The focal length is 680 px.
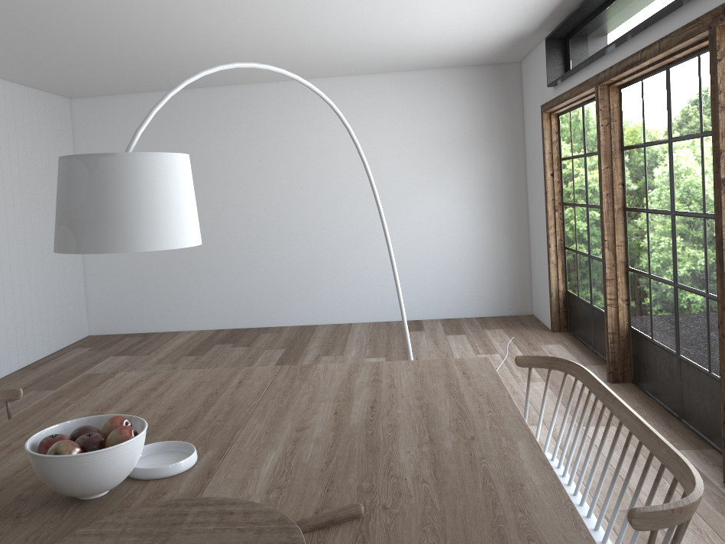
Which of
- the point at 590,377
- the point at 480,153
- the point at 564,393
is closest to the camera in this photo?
the point at 590,377

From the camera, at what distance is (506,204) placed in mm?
7672

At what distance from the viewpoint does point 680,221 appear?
403 cm

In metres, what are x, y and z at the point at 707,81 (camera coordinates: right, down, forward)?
(1.79, -0.99, 3.54)

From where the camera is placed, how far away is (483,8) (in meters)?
5.07

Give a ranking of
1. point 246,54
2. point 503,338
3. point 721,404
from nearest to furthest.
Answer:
point 721,404
point 246,54
point 503,338

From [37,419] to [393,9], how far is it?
3.73 metres

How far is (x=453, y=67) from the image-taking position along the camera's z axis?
751 cm

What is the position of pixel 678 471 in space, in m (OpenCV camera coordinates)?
(0.78, 0.49, 1.74)

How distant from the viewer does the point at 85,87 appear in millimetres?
7099

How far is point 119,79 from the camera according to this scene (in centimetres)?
677

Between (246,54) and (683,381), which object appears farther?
(246,54)

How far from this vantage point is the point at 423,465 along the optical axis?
1.93 meters

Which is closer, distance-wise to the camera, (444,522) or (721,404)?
(444,522)

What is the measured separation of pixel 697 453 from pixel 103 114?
687 cm

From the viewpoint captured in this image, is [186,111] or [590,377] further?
[186,111]

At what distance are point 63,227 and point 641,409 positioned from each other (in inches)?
151

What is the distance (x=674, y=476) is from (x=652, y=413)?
2.91 m

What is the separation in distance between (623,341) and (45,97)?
6.27 m

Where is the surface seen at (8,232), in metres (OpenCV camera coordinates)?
(-3.45, -0.38, 6.39)

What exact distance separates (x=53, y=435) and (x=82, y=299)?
6.59 meters

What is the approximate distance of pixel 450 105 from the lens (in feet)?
24.8

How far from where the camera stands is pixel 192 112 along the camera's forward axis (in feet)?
25.2
